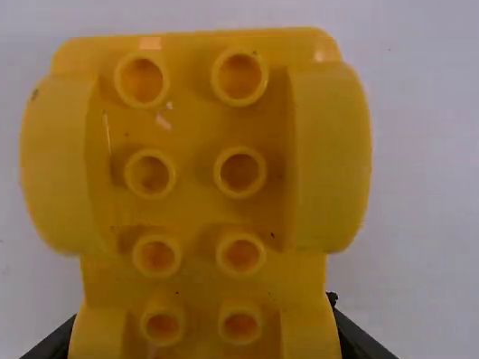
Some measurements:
The move that takes the tool tip to the yellow block at (196, 164), in its own frame, is 0.2 cm left, 4.9 cm up and 0.7 cm back.
